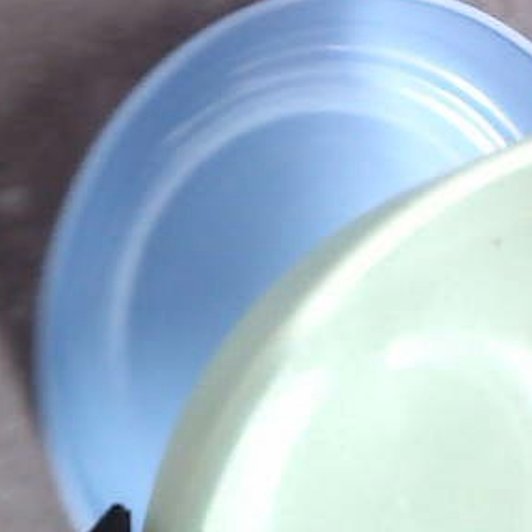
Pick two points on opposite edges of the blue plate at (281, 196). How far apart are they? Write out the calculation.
True span ≈ 17.1 cm
Edges: (40, 398), (470, 5)
Span in the image = √((470 − 40)² + (398 − 5)²) = 583 px
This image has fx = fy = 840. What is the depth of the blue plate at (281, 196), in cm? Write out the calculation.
Distance = focal length × true span / span in the image = 840 × 17.1 / 583 = 24.6 cm
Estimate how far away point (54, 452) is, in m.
0.220
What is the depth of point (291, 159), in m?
0.255
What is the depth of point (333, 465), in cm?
15.5
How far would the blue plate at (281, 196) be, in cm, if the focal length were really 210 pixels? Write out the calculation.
Distance = focal length × true span / span in the image = 210 × 17.1 / 583 = 6.2 cm
